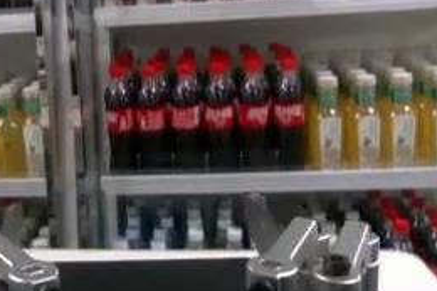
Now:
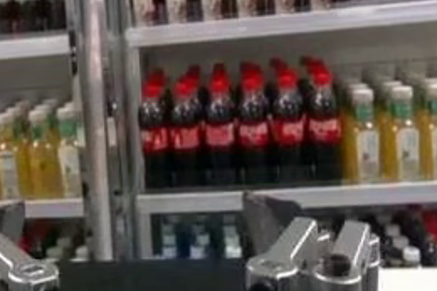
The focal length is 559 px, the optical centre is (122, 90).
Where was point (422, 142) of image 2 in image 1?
[383, 129]
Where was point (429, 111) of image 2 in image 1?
[391, 100]
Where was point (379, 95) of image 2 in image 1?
[343, 82]
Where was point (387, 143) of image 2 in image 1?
[349, 130]
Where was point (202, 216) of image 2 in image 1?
[167, 199]
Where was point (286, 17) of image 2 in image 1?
[254, 2]
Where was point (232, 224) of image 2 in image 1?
[196, 208]
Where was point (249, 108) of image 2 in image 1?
[215, 92]
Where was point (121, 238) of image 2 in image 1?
[85, 219]
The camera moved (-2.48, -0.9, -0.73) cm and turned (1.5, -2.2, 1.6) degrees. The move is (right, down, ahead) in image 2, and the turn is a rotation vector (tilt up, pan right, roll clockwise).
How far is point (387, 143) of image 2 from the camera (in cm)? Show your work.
Same point in image 1: (349, 130)
Lens distortion: small
Corrected for the turn = (349, 130) rotated by (-1.5, 2.2, -1.6) degrees = (376, 139)
Parallax in x = 376 - 387 = -11 px
Pixels from centre = 376 - 122 = 254 px
Depth = (focal length * move right - pixels from centre * move ahead) / parallax = (559 * (-2.48) - 254 * (-0.73)) / (-11) = (-1386.32 - (-185.42)) / (-11) = -1200.9 / (-11) = 109.2 cm
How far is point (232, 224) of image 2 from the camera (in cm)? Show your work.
Same point in image 1: (196, 208)
Lens distortion: small
Corrected for the turn = (196, 208) rotated by (-1.5, 2.2, -1.6) degrees = (222, 222)
Parallax in x = 222 - 232 = -10 px
Pixels from centre = 222 - 122 = 100 px
Depth = (focal length * move right - pixels from centre * move ahead) / parallax = (559 * (-2.48) - 100 * (-0.73)) / (-10) = (-1386.32 - (-73)) / (-10) = -1313.32 / (-10) = 131.3 cm
